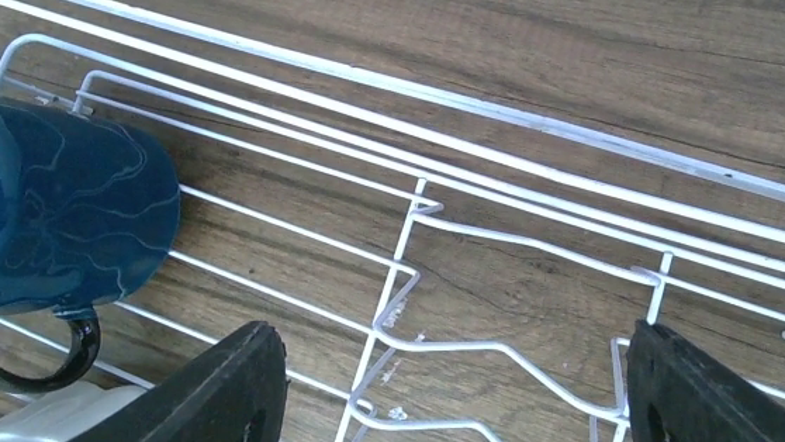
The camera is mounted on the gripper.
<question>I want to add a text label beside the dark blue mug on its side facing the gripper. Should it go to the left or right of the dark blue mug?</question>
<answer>right</answer>
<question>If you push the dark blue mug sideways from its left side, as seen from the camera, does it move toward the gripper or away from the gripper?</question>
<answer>toward the gripper</answer>
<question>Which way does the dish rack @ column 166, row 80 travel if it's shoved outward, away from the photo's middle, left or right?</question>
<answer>left</answer>
